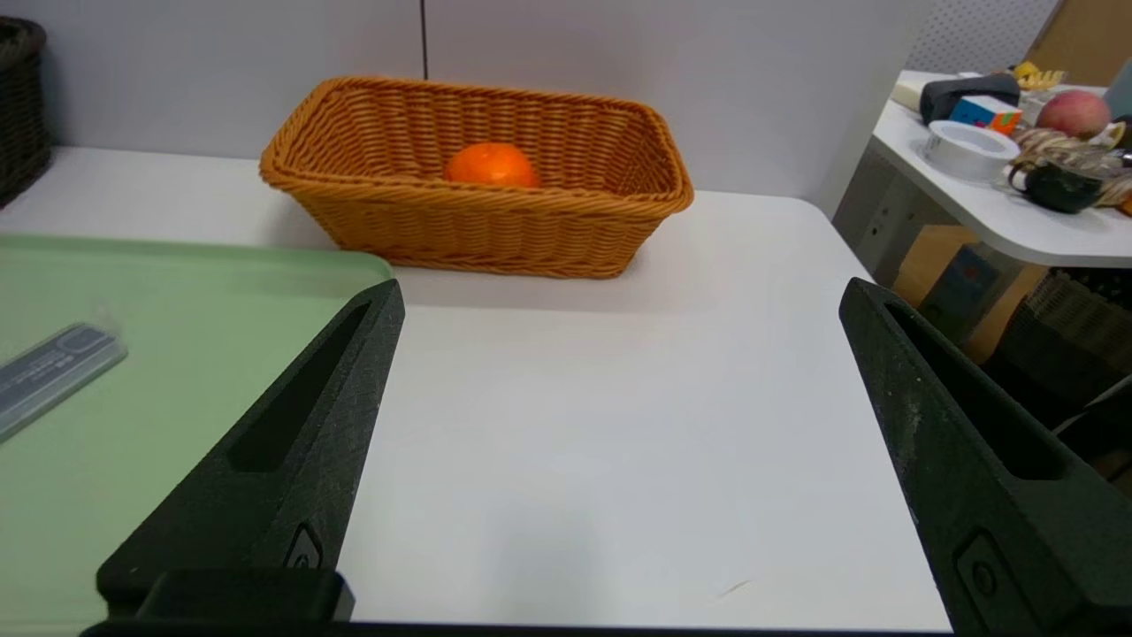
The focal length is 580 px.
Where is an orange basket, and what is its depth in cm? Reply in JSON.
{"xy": [363, 147], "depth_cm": 51.2}
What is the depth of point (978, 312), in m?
1.497
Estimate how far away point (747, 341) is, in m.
0.421
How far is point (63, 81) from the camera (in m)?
0.493
